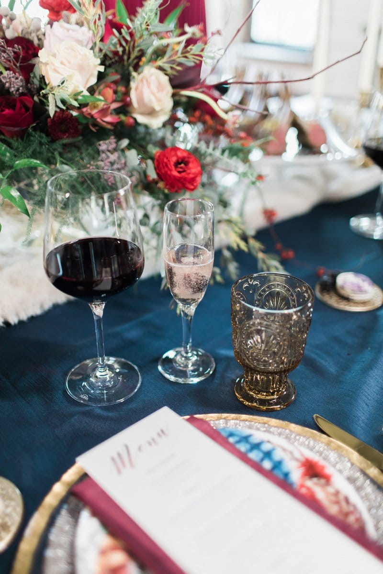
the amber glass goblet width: 7.2 cm
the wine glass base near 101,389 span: 8.0 cm
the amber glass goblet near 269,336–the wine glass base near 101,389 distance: 19.0 cm
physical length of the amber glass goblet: 13.5 cm
